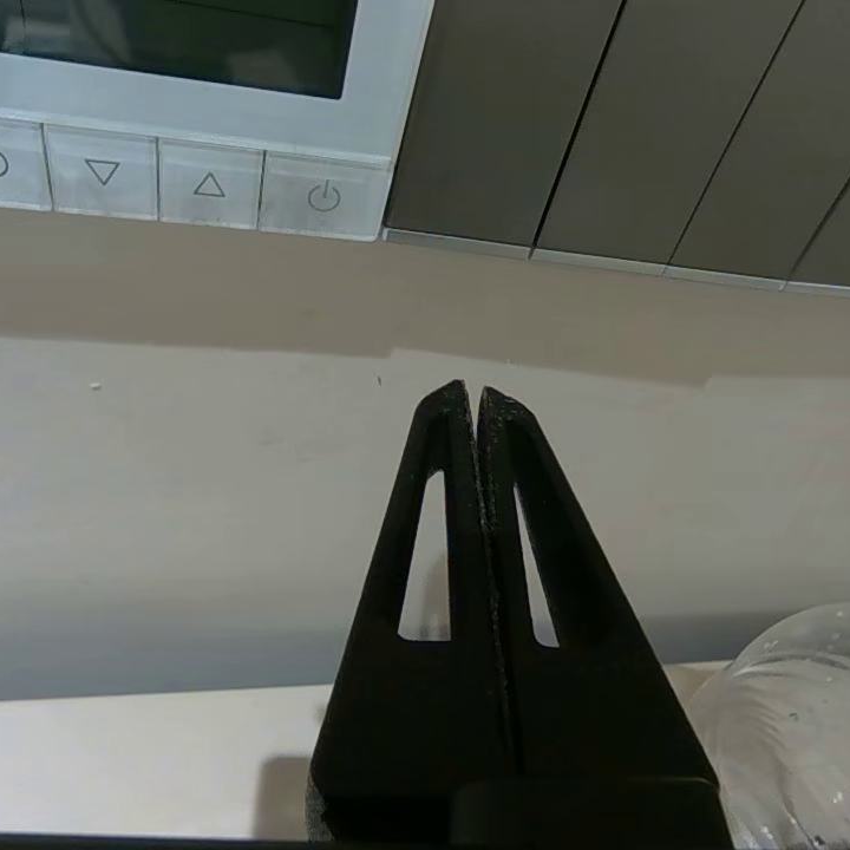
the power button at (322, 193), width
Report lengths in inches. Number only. 0.5
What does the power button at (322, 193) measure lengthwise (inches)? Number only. 0.8
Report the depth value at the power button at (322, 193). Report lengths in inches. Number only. 5.0
